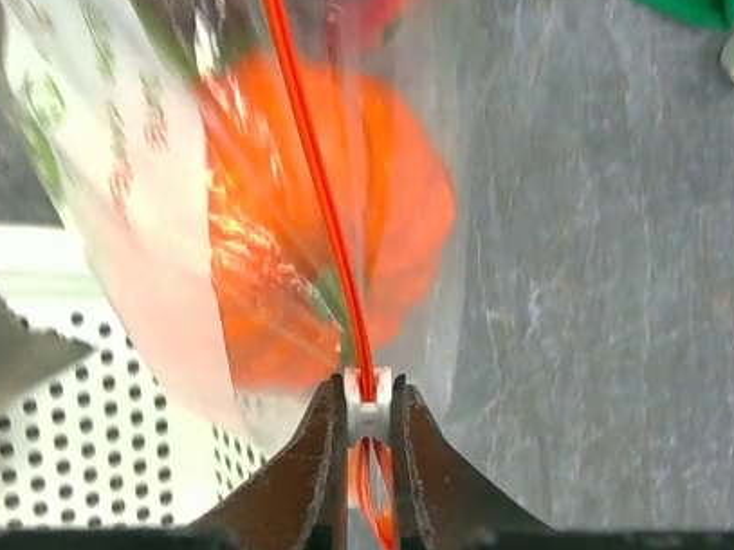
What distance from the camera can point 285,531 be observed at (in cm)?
7.6

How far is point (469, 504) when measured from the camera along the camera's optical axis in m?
0.084

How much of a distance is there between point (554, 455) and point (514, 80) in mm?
227

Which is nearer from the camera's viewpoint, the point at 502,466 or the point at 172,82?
the point at 172,82

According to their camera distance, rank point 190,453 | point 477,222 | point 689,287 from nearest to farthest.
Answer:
point 190,453 < point 477,222 < point 689,287

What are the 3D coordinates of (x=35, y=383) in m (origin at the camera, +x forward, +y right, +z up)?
(0.286, -0.135, -0.044)

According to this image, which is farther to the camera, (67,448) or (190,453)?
(190,453)

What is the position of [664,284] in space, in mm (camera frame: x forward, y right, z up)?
(448, 191, -6)

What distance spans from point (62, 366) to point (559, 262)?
0.269 metres

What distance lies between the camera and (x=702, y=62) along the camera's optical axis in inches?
16.85

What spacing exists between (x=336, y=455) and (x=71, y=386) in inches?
9.16

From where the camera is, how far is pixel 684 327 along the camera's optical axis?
1.522 ft

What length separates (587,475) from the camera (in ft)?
1.476

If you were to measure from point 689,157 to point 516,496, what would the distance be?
0.237 meters

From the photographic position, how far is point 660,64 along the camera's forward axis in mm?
415

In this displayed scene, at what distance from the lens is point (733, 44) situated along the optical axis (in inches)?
16.76

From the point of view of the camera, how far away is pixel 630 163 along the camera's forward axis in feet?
1.372

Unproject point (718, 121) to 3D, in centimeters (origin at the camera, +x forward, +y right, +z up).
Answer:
(44.3, 22.2, 9.7)

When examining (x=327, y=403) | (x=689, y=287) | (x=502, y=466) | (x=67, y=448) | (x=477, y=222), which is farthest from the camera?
(x=689, y=287)

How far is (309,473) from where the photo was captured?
9.6 centimetres

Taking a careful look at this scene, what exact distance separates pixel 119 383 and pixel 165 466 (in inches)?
1.81

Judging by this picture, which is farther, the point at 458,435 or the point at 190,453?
the point at 458,435

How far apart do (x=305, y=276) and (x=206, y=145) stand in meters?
0.032
